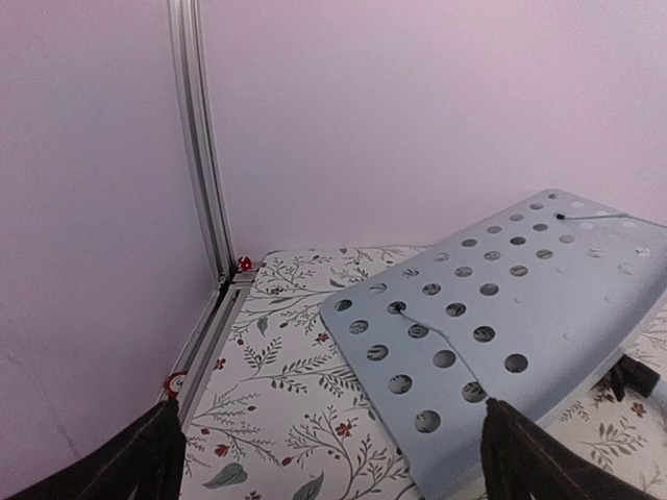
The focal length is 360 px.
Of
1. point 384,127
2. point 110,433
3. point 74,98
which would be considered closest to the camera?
point 74,98

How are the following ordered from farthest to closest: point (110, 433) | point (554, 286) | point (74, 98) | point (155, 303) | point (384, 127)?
point (384, 127)
point (155, 303)
point (554, 286)
point (110, 433)
point (74, 98)

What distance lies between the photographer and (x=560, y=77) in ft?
1.289

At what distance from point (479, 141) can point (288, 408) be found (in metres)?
0.406

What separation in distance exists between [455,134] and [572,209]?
0.190 m

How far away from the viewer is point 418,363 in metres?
0.283

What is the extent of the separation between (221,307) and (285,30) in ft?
1.198

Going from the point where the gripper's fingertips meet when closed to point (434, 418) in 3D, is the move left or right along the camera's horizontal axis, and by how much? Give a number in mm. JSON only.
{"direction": "right", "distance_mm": 77}

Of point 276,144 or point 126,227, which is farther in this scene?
point 276,144

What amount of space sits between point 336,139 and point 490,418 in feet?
1.368

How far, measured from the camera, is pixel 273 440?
245 millimetres

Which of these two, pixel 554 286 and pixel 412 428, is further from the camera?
pixel 554 286

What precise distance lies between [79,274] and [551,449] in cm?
30.8

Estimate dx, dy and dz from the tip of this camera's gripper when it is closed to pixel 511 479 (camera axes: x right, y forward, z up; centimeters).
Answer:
(4.9, -1.9, -1.3)

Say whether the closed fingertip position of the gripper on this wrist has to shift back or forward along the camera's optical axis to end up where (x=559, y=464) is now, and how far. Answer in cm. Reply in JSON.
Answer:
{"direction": "back", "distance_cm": 3.8}

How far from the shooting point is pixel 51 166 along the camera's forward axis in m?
0.205

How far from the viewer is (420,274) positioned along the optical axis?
15.30 inches

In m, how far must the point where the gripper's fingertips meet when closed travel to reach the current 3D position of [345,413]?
0.193

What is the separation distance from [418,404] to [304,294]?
0.212 meters

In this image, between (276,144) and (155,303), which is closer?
(155,303)

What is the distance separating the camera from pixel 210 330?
1.314ft

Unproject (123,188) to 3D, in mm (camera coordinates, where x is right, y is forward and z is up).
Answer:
(-201, 302, 56)

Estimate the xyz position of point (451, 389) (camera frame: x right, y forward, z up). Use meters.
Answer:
(0.094, 0.251, -0.111)

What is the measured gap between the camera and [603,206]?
38.0 centimetres

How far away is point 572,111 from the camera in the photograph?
41.2 centimetres

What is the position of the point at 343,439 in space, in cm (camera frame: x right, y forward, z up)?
(1.0, 24.4, -14.8)

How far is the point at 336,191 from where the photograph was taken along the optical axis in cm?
48.8
